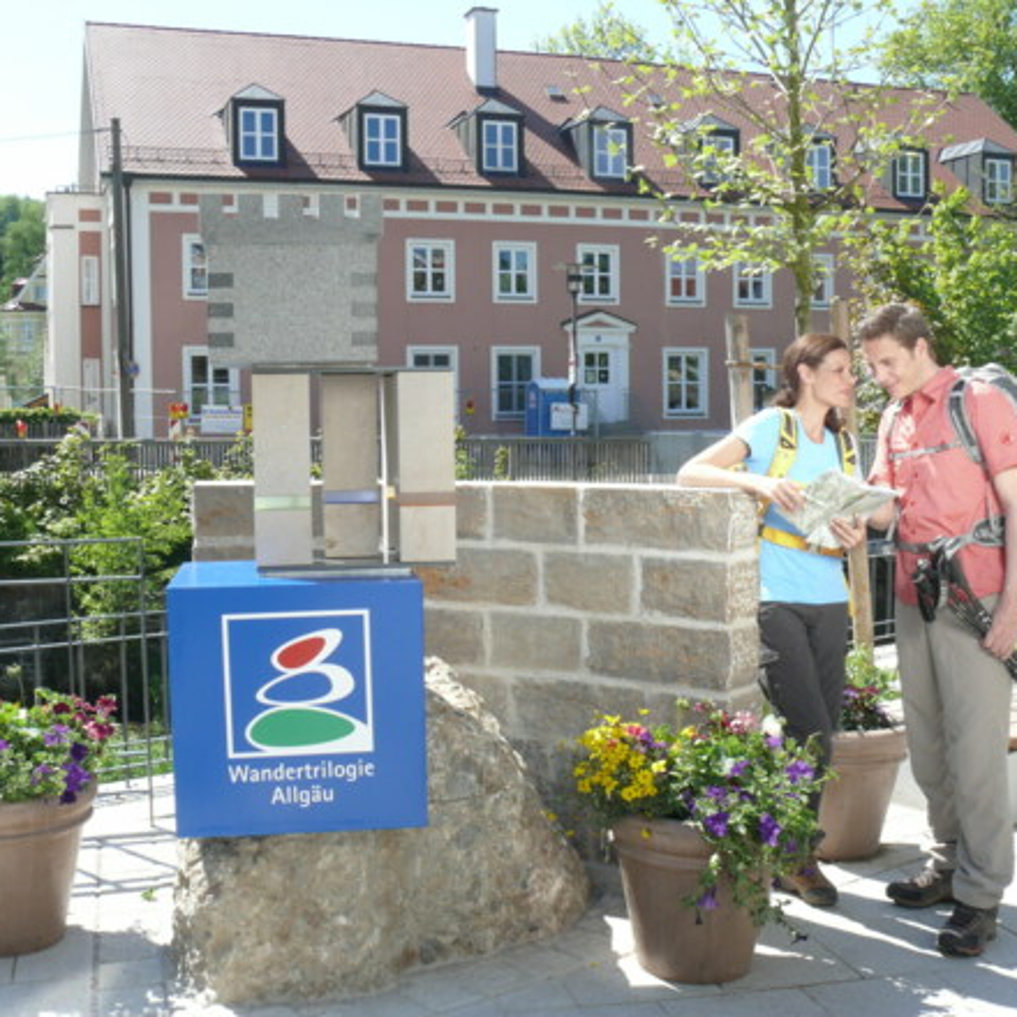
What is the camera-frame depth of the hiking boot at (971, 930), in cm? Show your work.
Edge pixels: (939, 932), (997, 931)
Real size across the view ≈ 16.0 cm
Size in the image = sqrt((997 - 939)^2 + (932 - 931)^2) = 58 px
Focal length ≈ 1370 px
Depth = focal length * real size / size in the image = 1370 * 16.0 / 58 = 377.9 cm
